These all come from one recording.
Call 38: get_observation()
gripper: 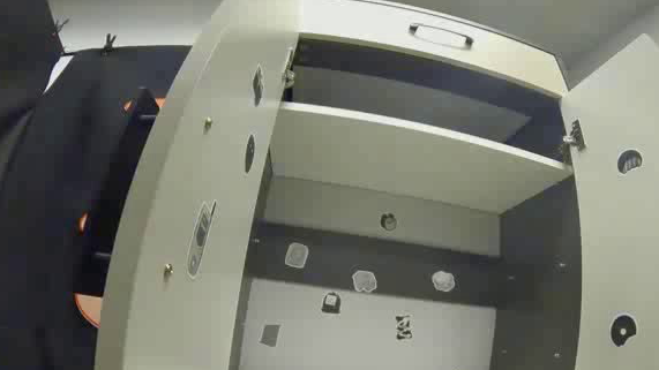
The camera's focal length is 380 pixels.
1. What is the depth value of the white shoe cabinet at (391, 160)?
approx. 608 millimetres
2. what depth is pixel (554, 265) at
approx. 511 millimetres
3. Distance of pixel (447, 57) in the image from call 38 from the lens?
approx. 548 millimetres
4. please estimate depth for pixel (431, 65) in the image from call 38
approx. 577 millimetres
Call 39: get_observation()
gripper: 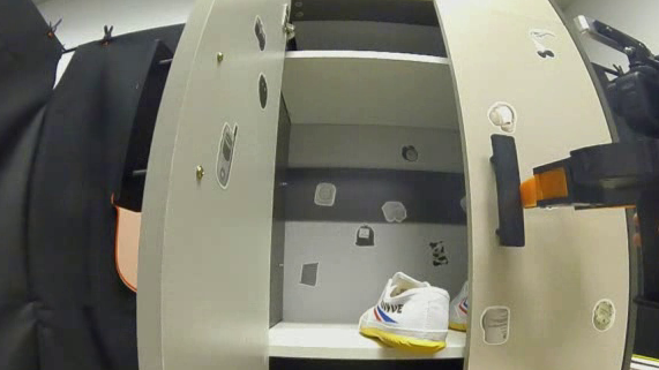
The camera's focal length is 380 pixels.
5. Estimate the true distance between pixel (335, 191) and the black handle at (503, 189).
approx. 378 millimetres
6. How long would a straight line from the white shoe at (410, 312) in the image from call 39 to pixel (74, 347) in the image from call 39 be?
approx. 886 millimetres
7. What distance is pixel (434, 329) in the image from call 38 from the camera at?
approx. 620 millimetres
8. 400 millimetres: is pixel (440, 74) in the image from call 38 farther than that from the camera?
yes
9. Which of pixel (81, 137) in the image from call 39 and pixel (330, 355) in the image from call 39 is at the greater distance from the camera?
pixel (81, 137) in the image from call 39
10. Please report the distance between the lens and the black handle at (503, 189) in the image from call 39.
approx. 373 millimetres
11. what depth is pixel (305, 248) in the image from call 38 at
approx. 663 millimetres
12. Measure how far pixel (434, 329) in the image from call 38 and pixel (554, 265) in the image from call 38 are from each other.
approx. 264 millimetres
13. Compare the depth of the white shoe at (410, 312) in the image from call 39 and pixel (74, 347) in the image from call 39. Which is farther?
pixel (74, 347) in the image from call 39
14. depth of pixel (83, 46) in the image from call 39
approx. 1019 millimetres
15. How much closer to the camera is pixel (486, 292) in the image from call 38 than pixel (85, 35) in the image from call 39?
379 millimetres
